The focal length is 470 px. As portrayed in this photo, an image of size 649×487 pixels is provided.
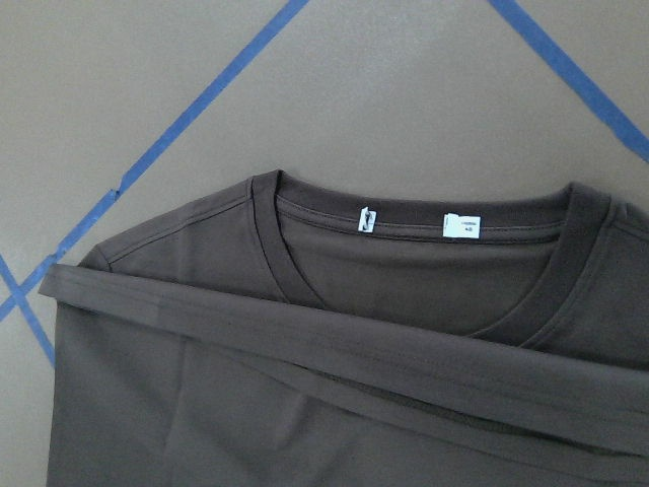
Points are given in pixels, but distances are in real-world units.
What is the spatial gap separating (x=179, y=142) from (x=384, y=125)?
14.3cm

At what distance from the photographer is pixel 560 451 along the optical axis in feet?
0.79

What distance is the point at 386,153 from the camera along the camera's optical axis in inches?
10.92

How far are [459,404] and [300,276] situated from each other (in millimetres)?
117

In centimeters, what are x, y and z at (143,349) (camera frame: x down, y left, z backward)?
(7.6, 12.8, -33.1)

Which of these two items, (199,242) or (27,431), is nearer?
(199,242)

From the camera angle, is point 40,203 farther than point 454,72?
Yes

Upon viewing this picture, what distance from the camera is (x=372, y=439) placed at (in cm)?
27.5

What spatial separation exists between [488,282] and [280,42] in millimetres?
196

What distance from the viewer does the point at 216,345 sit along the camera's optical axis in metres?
0.31

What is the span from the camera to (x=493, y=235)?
253 millimetres

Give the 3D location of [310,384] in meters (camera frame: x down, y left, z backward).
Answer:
(0.086, 0.009, -0.284)

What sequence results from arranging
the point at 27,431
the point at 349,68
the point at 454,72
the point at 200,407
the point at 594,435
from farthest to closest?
the point at 27,431 → the point at 200,407 → the point at 349,68 → the point at 454,72 → the point at 594,435

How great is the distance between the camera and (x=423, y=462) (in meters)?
0.27

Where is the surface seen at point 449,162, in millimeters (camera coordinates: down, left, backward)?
(-45, -70, -266)

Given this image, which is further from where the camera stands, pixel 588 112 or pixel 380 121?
pixel 380 121

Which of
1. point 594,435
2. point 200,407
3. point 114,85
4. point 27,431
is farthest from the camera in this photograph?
point 27,431

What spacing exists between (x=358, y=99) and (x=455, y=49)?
0.201 feet

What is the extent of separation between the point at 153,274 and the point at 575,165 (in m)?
0.27

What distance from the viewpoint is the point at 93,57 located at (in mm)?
349

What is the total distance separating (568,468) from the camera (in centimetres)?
24.0

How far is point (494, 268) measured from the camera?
0.25 metres

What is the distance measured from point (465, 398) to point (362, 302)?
0.252ft
